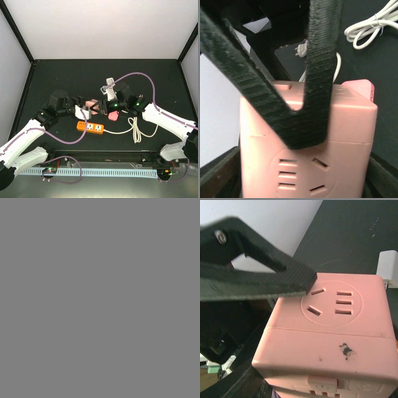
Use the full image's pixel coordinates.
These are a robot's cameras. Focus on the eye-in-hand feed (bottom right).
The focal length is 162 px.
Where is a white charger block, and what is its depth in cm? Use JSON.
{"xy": [391, 269], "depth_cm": 25.7}
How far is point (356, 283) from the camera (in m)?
0.101
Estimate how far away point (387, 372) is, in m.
0.064
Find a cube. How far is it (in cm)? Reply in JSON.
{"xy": [330, 336], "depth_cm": 7.6}
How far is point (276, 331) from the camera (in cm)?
7.9
